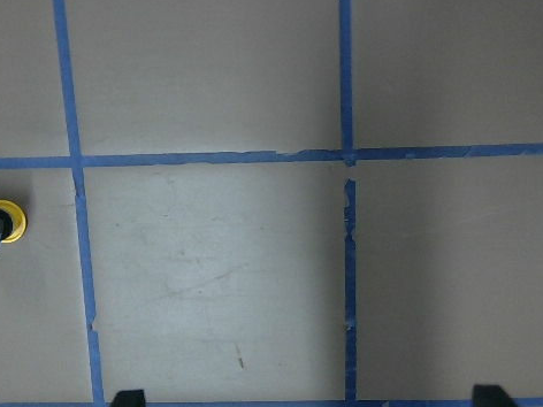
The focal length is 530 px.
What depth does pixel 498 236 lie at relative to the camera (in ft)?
1.578

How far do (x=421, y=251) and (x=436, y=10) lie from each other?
0.207 metres

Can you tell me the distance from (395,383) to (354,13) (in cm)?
33.9

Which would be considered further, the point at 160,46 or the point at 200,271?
the point at 200,271

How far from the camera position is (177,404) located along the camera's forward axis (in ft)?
1.683

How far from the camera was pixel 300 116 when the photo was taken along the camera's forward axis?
1.522 ft

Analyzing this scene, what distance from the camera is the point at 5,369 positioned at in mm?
508

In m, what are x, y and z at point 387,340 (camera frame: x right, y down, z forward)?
(0.108, 0.128, 0.499)

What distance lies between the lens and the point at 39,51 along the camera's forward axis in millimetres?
456

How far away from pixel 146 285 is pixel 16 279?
122 millimetres

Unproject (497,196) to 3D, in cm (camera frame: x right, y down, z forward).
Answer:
(19.9, -0.7, 47.4)

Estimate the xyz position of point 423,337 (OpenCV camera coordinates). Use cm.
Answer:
(14.2, 12.5, 49.8)

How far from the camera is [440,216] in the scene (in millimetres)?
478

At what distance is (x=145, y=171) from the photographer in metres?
0.474

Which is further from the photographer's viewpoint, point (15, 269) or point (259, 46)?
point (15, 269)

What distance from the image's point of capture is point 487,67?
0.455 m

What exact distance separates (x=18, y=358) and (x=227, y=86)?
325mm

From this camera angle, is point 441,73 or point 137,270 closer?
point 441,73

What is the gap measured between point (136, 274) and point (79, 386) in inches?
5.06

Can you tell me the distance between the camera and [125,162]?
0.472m

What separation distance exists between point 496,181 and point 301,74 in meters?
0.195
